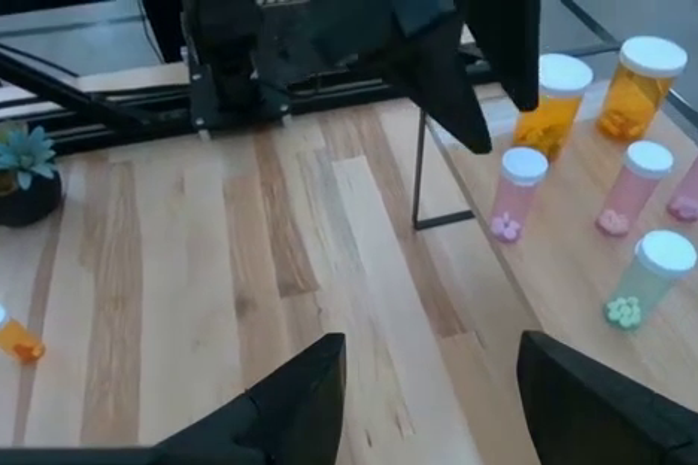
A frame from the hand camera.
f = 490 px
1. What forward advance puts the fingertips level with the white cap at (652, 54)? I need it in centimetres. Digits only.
28.2
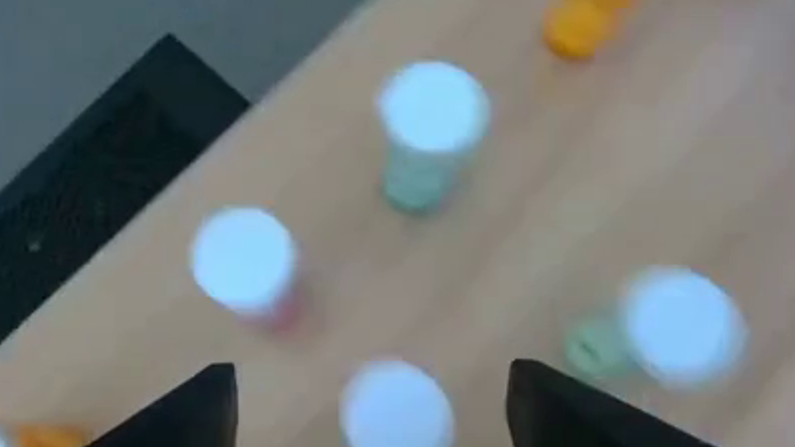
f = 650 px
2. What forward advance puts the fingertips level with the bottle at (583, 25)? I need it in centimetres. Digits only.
14.6
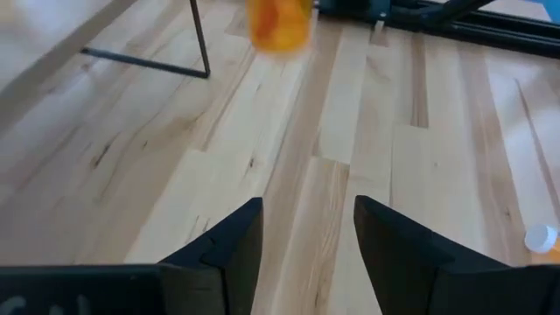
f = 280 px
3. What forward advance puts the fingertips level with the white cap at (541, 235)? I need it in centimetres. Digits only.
12.0
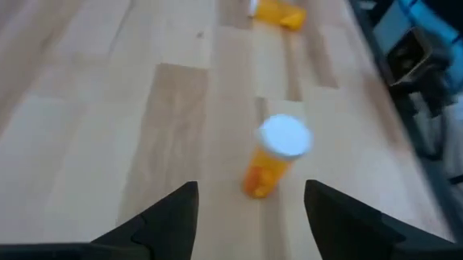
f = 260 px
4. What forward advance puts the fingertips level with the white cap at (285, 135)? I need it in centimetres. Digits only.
3.2
